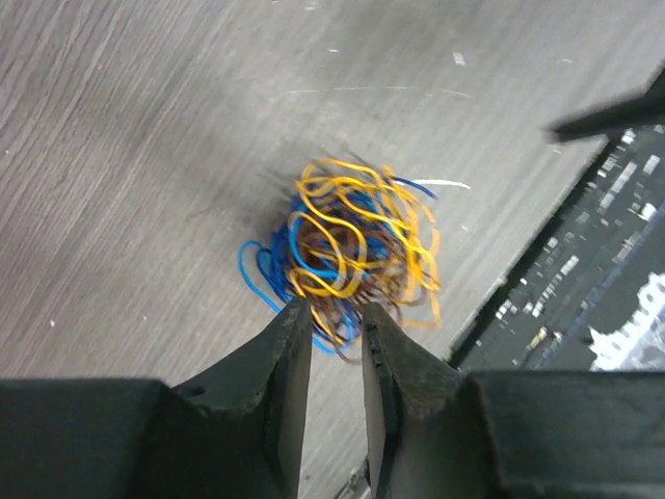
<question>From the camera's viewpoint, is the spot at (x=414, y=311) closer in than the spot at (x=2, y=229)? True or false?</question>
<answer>False</answer>
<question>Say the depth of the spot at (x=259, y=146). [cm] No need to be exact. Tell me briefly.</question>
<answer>24 cm, roughly.</answer>
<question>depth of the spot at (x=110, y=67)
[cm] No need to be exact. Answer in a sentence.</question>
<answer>The camera is 21 cm from the spot at (x=110, y=67).</answer>
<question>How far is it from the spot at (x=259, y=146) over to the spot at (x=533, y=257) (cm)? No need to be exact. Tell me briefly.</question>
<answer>Around 20 cm, point to point.</answer>
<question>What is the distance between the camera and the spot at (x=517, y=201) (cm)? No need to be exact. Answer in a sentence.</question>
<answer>That's 28 cm.</answer>
